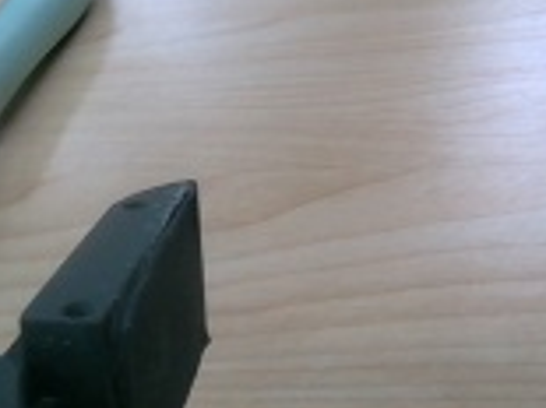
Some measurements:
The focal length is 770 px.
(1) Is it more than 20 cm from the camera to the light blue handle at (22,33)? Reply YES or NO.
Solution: YES.
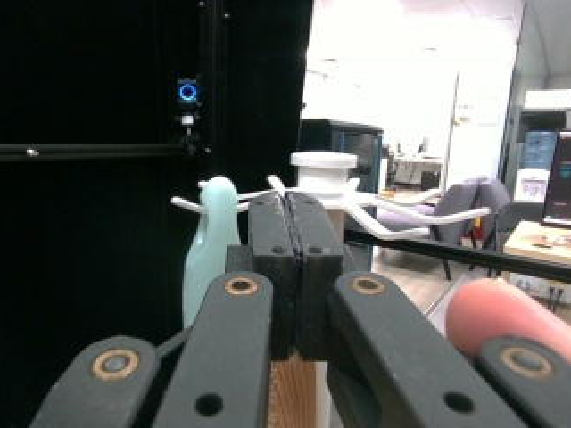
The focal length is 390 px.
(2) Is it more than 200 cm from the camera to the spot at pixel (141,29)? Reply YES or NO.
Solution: NO.
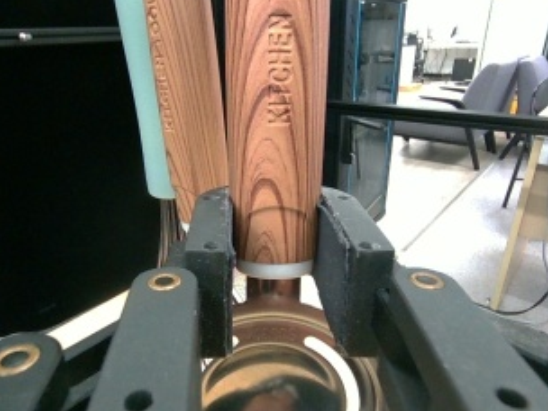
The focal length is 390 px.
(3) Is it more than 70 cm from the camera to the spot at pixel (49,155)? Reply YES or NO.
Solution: YES.
